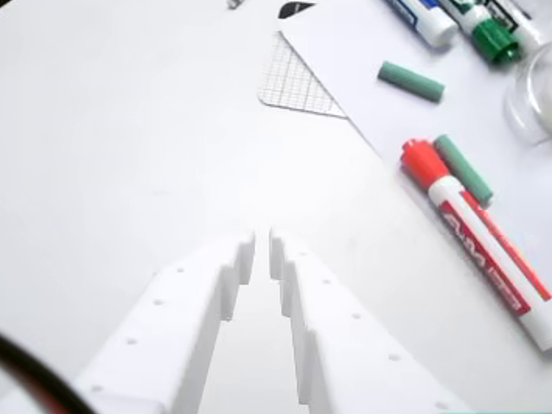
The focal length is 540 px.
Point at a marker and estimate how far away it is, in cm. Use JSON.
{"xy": [499, 262], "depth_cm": 26.8}
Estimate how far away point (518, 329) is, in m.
0.267
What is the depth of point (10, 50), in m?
0.382
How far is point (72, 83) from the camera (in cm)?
36.2
